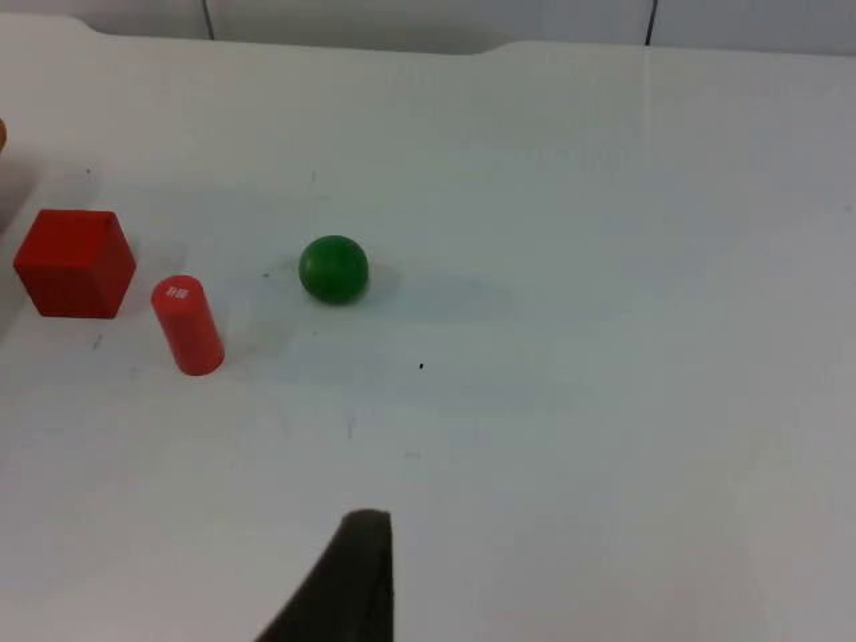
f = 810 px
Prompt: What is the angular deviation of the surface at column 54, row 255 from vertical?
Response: roughly 84 deg

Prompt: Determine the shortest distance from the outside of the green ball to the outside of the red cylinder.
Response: roughly 6.2 cm

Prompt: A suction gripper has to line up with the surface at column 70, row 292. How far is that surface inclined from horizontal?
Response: roughly 88 deg

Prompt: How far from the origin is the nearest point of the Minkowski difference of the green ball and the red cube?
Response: roughly 11.5 cm

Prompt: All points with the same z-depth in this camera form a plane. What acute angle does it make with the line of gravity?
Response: roughly 48 deg

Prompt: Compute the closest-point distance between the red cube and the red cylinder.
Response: roughly 6.0 cm

